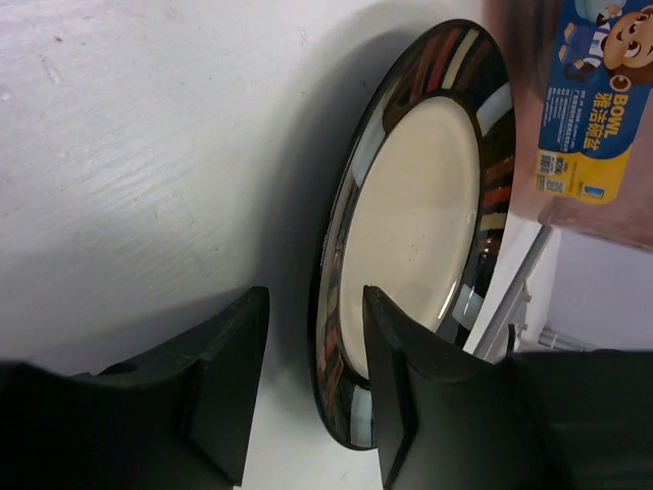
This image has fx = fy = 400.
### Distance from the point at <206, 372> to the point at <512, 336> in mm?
~455mm

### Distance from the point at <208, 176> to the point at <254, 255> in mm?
~31mm

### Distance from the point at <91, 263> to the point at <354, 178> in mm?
~77mm

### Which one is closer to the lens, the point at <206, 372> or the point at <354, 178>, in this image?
the point at <206, 372>

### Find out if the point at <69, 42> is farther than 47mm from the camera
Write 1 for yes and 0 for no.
1

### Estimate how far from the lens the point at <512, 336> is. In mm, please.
~457mm

